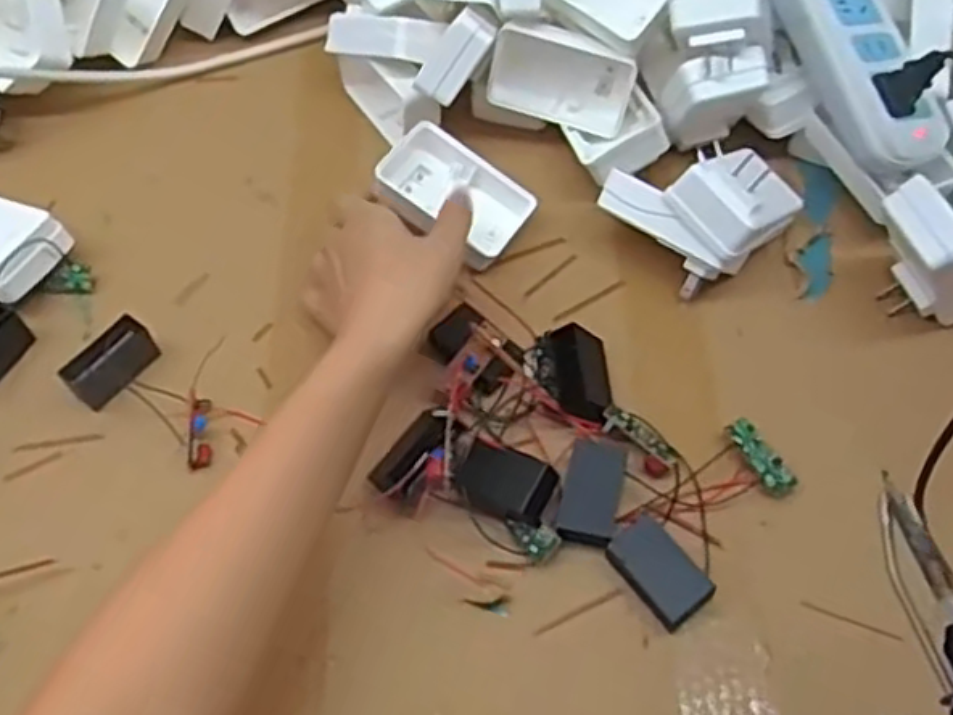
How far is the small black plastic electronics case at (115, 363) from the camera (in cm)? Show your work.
Opposite edges: (73, 394), (148, 329)
Actual span ~ 5.5 cm
Apparent span = sqrt((148 - 73)**2 + (394 - 329)**2) = 99 px
Focal length ~ 950 px
Depth = focal length * actual span / apparent span = 950 * 5.5 / 99 = 52.8 cm
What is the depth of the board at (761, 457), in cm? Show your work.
Opposite edges: (733, 421), (787, 495)
Actual span ~ 4.8 cm
Apparent span = sqrt((787 - 733)**2 + (495 - 421)**2) = 92 px
Depth = focal length * actual span / apparent span = 950 * 4.8 / 92 = 49.6 cm
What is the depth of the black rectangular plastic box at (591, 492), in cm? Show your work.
Opposite edges: (601, 439), (580, 543)
Actual span ~ 5.4 cm
Apparent span = sqrt((601 - 580)**2 + (543 - 439)**2) = 106 px
Depth = focal length * actual span / apparent span = 950 * 5.4 / 106 = 48.4 cm
